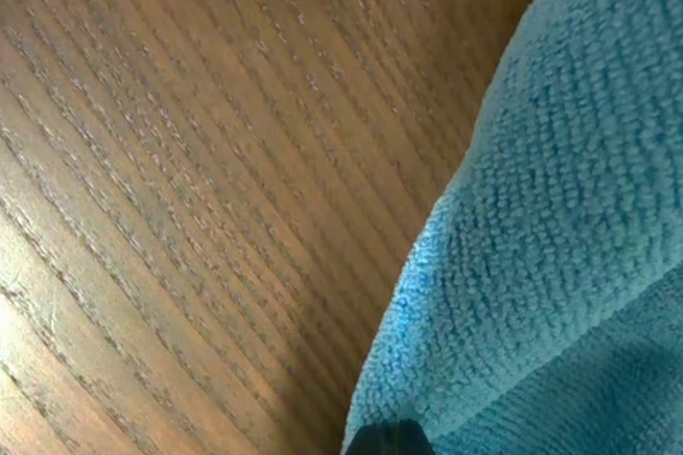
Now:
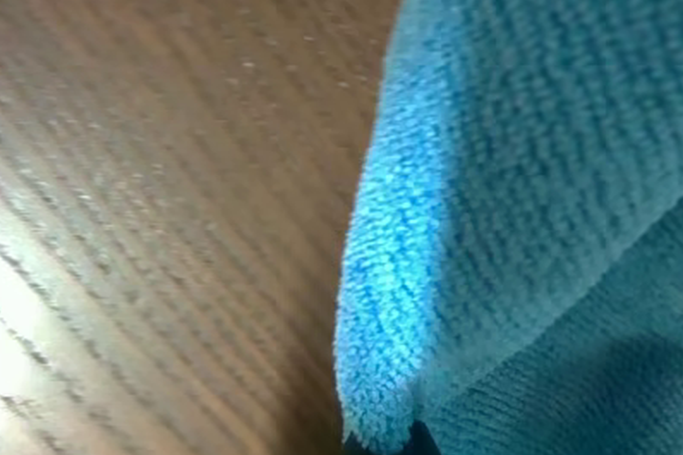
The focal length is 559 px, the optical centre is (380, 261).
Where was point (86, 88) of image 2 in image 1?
[172, 101]
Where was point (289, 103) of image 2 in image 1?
[348, 124]
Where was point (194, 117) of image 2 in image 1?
[265, 132]
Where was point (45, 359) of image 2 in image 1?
[117, 344]
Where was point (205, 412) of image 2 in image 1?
[256, 398]
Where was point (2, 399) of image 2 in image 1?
[76, 378]
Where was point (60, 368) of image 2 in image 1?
[131, 352]
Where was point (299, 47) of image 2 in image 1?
[360, 75]
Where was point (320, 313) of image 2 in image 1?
[363, 312]
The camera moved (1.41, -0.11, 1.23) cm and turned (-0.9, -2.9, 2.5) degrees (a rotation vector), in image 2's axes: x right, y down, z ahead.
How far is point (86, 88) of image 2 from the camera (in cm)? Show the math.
Match in image 1: (172, 101)
Lens distortion: small
Corrected for the turn = (172, 101) rotated by (0.9, 2.9, -2.5) degrees = (196, 103)
Parallax in x = 196 − 86 = 110 px
Pixels from centre = 196 − 380 = -184 px
Depth = (focal length × move right − pixels from centre × move ahead) ÷ parallax = (559 × 1.41 − (-184) × 1.23) ÷ 110 = (788.19 − (-226.32)) ÷ 110 = 1014.51 ÷ 110 = 9.2 cm
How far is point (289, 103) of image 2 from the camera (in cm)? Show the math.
Match in image 1: (348, 124)
Lens distortion: small
Corrected for the turn = (348, 124) rotated by (0.9, 2.9, -2.5) degrees = (370, 116)
Parallax in x = 370 − 289 = 81 px
Pixels from centre = 370 − 380 = -10 px
Depth = (focal length × move right − pixels from centre × move ahead) ÷ parallax = (559 × 1.41 − (-10) × 1.23) ÷ 81 = (788.19 − (-12.3)) ÷ 81 = 800.49 ÷ 81 = 9.9 cm
